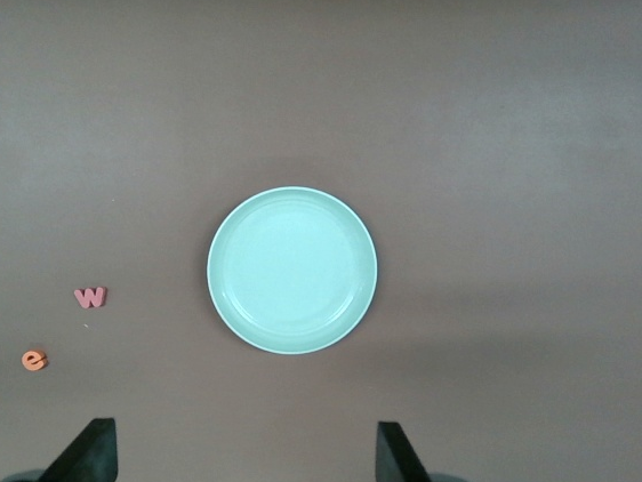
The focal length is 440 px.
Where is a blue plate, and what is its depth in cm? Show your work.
Location: (293, 263)
Edge pixels: (207, 270), (376, 270)
Apparent span = 376 - 207 = 169 px
Physical span ≈ 19.8 cm
Depth = focal length · physical span / apparent span = 440 · 19.8 / 169 = 51.6 cm
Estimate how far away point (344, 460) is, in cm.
58.1
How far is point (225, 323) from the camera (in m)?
0.55
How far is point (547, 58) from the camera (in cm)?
50.9
